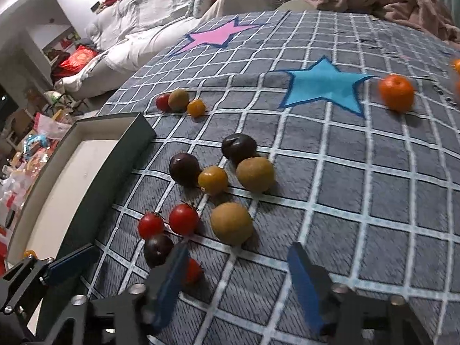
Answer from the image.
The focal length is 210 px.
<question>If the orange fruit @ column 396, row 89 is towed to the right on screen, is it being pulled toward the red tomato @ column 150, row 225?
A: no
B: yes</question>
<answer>A</answer>
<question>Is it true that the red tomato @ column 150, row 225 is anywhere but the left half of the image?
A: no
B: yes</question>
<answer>A</answer>
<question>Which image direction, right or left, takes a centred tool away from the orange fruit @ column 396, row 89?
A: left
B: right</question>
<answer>A</answer>
